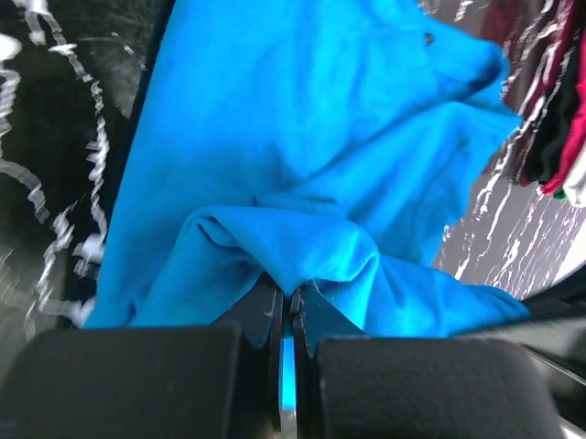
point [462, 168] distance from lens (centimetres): 23
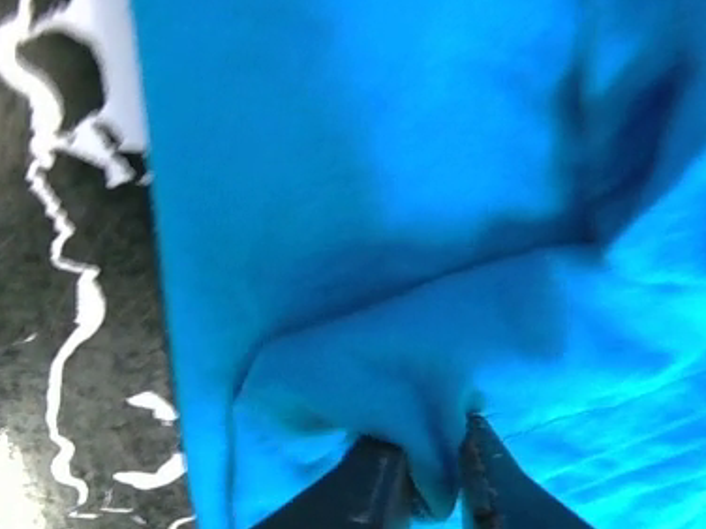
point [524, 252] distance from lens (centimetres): 14
